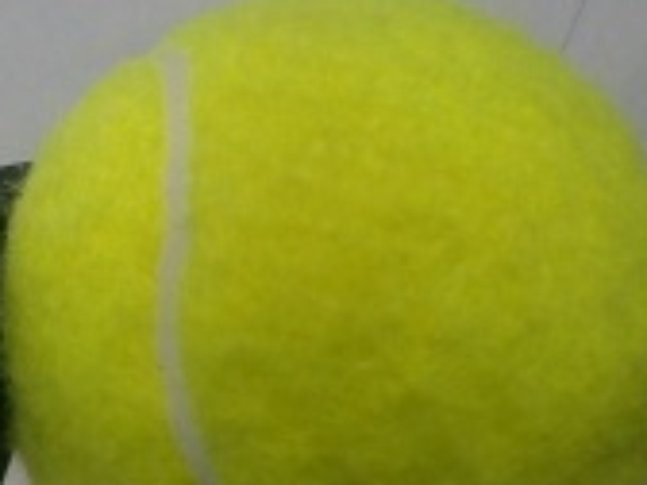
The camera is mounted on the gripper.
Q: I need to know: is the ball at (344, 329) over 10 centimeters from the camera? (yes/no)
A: No
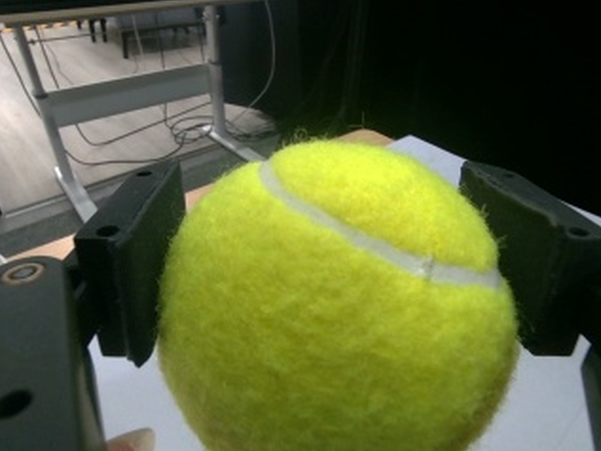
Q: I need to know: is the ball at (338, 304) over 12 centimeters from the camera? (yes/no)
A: No
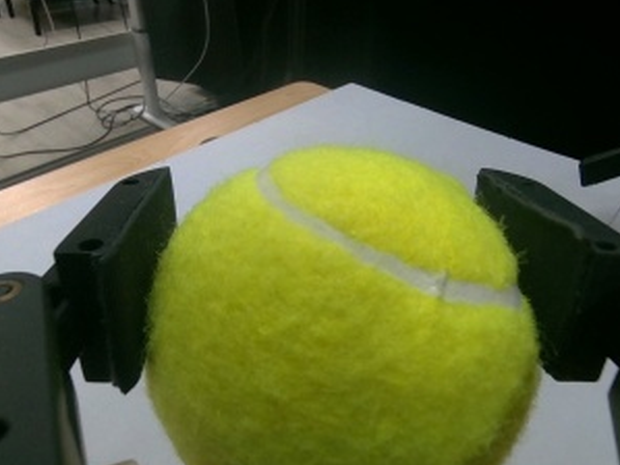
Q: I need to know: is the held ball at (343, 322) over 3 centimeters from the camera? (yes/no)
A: Yes
